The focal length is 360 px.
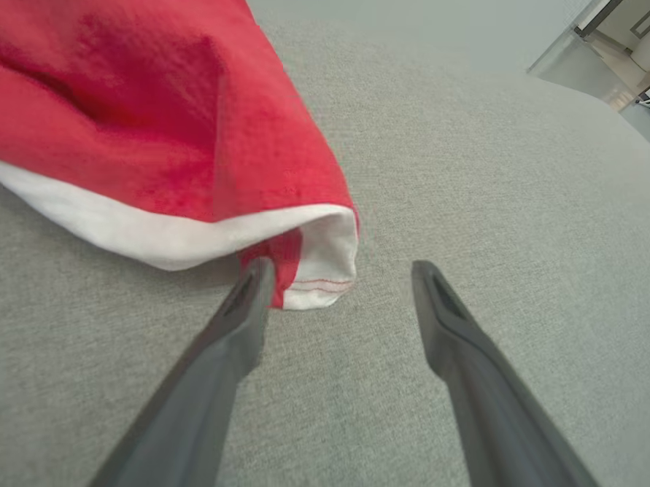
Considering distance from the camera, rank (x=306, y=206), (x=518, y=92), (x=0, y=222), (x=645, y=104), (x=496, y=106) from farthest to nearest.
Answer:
(x=645, y=104), (x=518, y=92), (x=496, y=106), (x=0, y=222), (x=306, y=206)

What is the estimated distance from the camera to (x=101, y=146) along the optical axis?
132 mm

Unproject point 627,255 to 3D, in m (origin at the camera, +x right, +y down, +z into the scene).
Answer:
(0.290, 0.012, 0.332)

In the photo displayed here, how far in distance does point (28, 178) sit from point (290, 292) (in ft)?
0.361

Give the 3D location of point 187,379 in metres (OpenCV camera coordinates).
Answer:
(-0.027, 0.027, 0.070)

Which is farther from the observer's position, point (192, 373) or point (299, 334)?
point (299, 334)

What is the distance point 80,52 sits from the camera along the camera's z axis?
0.415ft

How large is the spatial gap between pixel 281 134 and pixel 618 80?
12.856 feet

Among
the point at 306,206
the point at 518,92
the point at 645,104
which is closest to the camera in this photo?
the point at 306,206

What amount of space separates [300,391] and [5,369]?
108 millimetres

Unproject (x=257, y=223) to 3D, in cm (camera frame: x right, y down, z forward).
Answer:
(-2.2, -0.7, 11.9)

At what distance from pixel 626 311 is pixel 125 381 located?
35.6 centimetres

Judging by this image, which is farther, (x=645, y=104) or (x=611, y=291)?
(x=645, y=104)

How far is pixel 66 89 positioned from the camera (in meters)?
0.137

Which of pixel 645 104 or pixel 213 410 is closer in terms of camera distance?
pixel 213 410

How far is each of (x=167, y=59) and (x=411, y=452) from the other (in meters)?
0.185

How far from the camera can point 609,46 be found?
3.334 metres

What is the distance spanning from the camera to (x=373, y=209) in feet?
0.720

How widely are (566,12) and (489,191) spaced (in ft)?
2.866

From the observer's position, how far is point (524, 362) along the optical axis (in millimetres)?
207

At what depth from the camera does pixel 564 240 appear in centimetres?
29.3

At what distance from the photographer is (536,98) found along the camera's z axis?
455 mm

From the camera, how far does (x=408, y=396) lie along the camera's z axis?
0.553 feet
